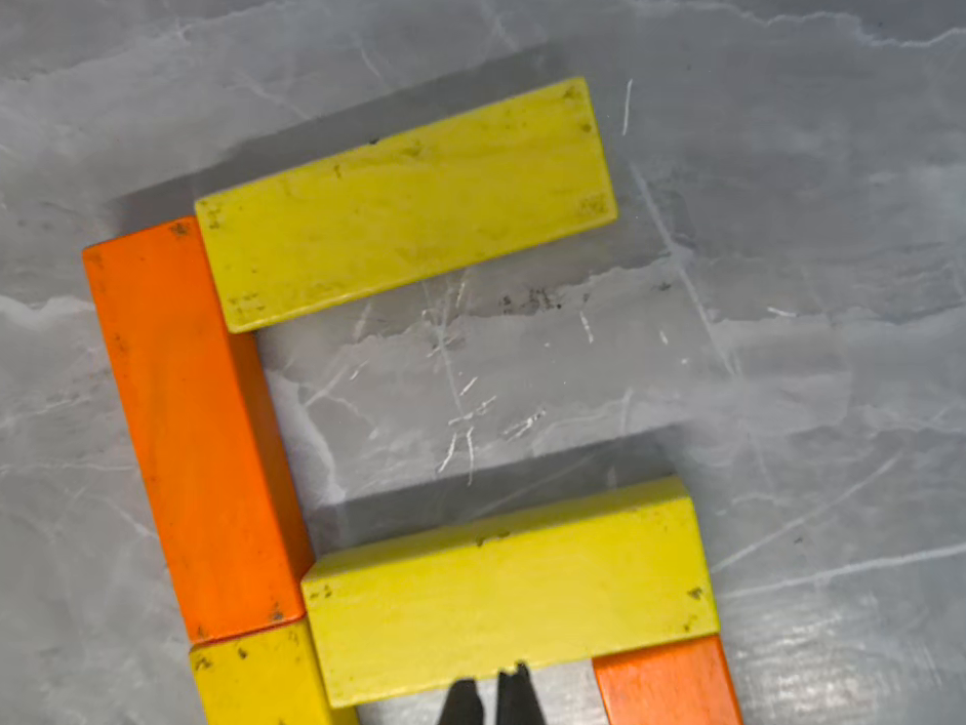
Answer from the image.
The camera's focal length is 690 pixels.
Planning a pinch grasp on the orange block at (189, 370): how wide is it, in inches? 1.3
